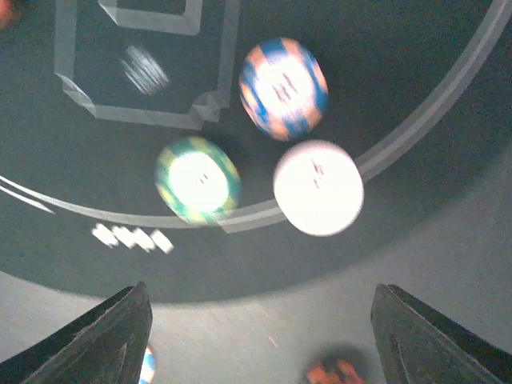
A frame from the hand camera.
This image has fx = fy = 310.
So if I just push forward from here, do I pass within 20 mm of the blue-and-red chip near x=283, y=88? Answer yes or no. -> No
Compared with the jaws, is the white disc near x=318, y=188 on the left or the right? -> The answer is right.
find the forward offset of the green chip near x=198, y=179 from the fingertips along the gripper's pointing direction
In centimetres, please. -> Around 7.7 cm to go.
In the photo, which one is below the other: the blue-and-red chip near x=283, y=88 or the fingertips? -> In the photo, the fingertips are below the blue-and-red chip near x=283, y=88.
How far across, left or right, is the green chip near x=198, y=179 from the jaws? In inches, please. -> I'd say 1.3 in left.
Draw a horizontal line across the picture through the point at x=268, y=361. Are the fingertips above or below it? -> In the picture, the fingertips are above the point at x=268, y=361.
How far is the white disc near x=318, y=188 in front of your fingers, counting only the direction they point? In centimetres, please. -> 8.7 cm more.
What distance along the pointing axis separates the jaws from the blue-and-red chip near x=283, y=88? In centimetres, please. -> Estimated 9.4 cm.
